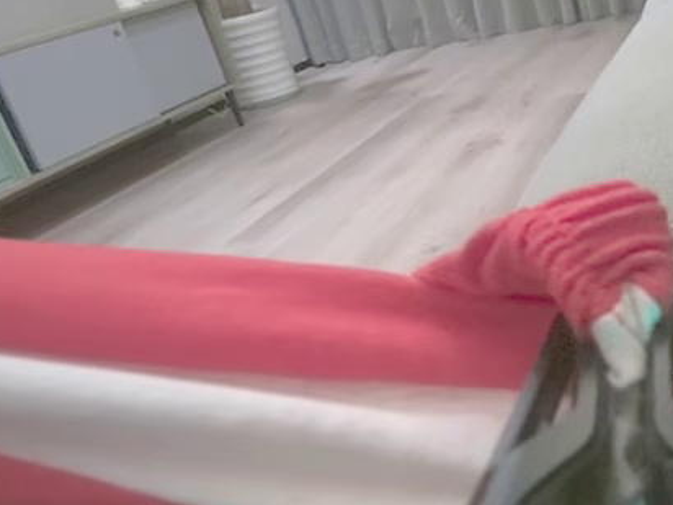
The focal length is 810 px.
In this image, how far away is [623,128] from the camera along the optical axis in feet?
2.46

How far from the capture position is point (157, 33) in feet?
9.89

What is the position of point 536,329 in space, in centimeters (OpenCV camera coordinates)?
(2.5, 1.0, 10.1)

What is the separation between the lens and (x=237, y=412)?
0.359ft

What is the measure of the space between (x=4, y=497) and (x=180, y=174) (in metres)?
2.78

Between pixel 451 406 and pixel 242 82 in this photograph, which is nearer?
pixel 451 406

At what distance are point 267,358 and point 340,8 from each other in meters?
4.26

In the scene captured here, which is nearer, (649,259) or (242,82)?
(649,259)

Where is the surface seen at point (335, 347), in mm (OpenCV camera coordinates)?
(0, 12, 111)

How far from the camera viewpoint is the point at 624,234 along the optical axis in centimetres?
9.0

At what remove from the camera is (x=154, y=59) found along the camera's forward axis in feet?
9.82

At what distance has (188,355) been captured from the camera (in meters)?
0.12

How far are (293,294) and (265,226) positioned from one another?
1.97m

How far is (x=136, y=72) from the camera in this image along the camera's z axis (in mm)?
2925

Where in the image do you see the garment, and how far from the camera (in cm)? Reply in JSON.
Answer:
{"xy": [61, 422], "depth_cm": 12.2}

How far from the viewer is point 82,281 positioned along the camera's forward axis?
5.30 inches

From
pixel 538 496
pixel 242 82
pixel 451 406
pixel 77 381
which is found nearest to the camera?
pixel 538 496

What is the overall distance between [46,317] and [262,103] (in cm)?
353.0
